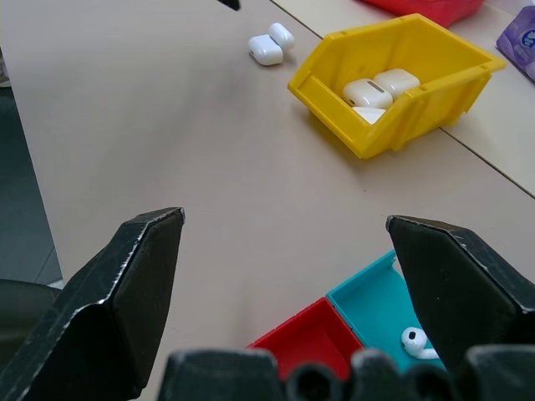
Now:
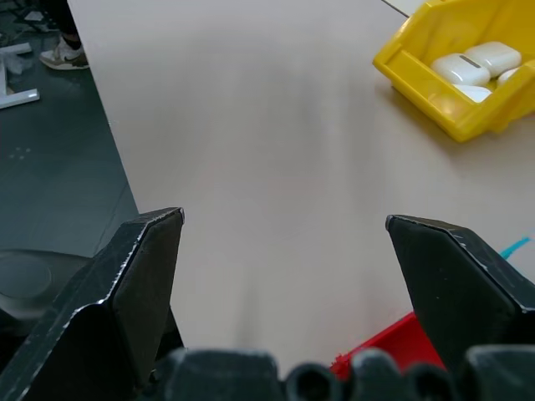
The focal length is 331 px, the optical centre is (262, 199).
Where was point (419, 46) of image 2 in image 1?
[328, 72]
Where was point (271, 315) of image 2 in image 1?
[171, 327]
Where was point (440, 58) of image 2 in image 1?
[351, 82]
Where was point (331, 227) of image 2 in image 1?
[237, 242]
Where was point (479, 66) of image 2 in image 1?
[383, 90]
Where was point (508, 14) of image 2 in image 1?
[407, 46]
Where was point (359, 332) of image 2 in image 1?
[253, 339]
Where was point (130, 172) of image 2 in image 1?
[44, 194]
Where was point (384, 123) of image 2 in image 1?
[297, 142]
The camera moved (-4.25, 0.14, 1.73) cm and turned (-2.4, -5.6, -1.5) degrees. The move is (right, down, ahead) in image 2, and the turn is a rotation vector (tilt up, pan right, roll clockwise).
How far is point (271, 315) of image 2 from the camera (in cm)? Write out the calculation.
Same point in image 1: (171, 327)
Lens distortion: small
Corrected for the turn = (171, 327) rotated by (2.4, 5.6, 1.5) degrees = (203, 307)
Disparity in x = 203 − 271 = -68 px
Pixels from centre = 203 − 262 = -59 px
Depth = (focal length × move right − pixels from centre × move ahead) / disparity = (331 × (-4.25) − (-59) × 1.73) / (-68) = (-1406.75 − (-102.07)) / (-68) = -1304.68 / (-68) = 19.2 cm
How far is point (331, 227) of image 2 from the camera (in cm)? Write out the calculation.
Same point in image 1: (237, 242)
Lens distortion: small
Corrected for the turn = (237, 242) rotated by (2.4, 5.6, 1.5) degrees = (269, 228)
Disparity in x = 269 − 331 = -62 px
Pixels from centre = 269 − 262 = 7 px
Depth = (focal length × move right − pixels from centre × move ahead) / disparity = (331 × (-4.25) − 7 × 1.73) / (-62) = (-1406.75 − 12.11) / (-62) = -1418.86 / (-62) = 22.9 cm
